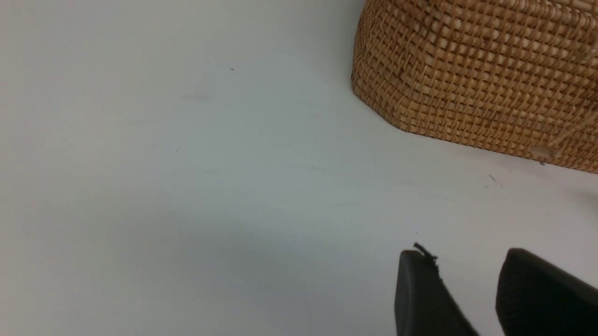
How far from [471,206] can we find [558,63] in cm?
11.4

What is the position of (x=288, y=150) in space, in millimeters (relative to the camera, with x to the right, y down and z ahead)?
(-9, -16, 298)

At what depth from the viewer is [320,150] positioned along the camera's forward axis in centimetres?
30.5

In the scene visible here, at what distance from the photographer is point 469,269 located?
0.258 metres

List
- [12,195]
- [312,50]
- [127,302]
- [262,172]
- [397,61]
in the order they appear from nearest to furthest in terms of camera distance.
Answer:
[127,302], [12,195], [262,172], [397,61], [312,50]

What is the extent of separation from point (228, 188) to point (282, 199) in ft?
0.112

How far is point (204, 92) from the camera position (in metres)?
0.323

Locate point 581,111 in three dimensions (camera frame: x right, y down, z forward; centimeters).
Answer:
(20.7, -4.5, 31.2)

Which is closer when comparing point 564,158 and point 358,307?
point 358,307

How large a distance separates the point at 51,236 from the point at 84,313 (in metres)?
0.048

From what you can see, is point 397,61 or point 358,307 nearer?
point 358,307

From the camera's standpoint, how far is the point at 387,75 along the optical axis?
1.071 feet

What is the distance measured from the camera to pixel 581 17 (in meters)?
0.269

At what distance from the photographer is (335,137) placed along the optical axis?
0.318 m

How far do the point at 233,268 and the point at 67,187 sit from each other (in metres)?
0.106

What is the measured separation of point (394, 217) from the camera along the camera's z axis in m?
0.275

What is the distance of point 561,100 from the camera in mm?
306

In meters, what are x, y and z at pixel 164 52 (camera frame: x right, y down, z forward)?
(-0.112, -0.099, 0.347)

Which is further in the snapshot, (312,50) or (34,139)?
(312,50)

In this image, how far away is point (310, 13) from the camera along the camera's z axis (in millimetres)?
449

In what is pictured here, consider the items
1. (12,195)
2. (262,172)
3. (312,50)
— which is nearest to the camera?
(12,195)

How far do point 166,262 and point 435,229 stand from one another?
16.8 cm

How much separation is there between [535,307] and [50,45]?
0.357 metres
